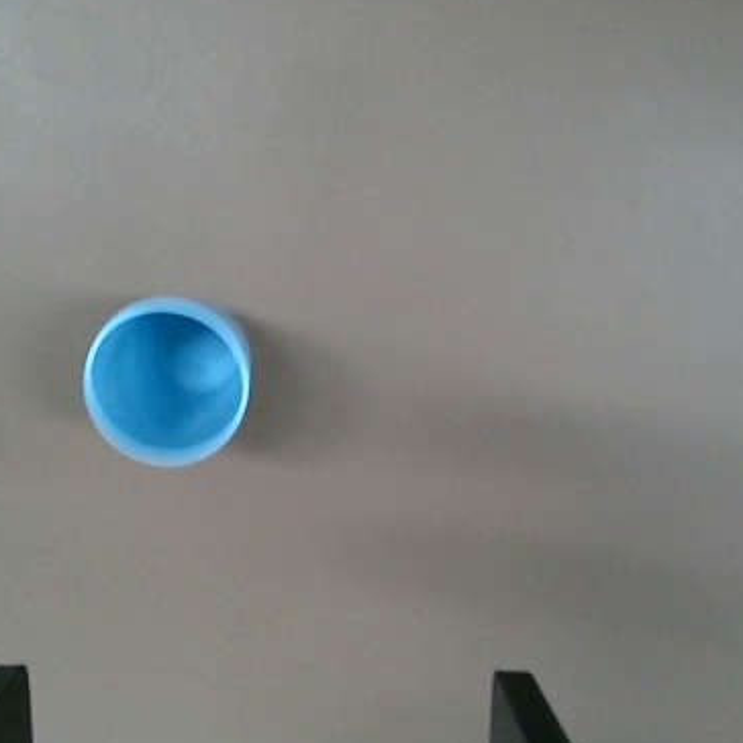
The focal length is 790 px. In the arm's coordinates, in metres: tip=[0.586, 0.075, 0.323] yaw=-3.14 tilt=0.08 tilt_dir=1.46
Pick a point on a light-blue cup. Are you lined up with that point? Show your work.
Light-blue cup: at (166, 374)
Going straight down, the gripper lands at: (301, 394)
Error right in the image ~ -0.081 m
Error up in the image ~ 0.013 m
Image right, in the arm's axes = (cos(yaw), sin(yaw)) = (cos(-3.14), sin(-3.14)) = (-1.000, -0.002)
Image up, in the arm's axes = (-sin(yaw), cos(yaw)) = (0.002, -1.000)
Move = error right * image right + error up * image up = -0.081 * (-1.000, -0.002) + 0.013 * (0.002, -1.000) = (0.081, -0.013) m
Target = tip + move = (0.586, 0.075) + (0.081, -0.013) = (0.667, 0.062) m
Distance to move = sqrt(0.081**2 + (-0.013)**2) = 0.082 m
Lined up (within 0.02 m)? 0.082 >= 0.02, so no
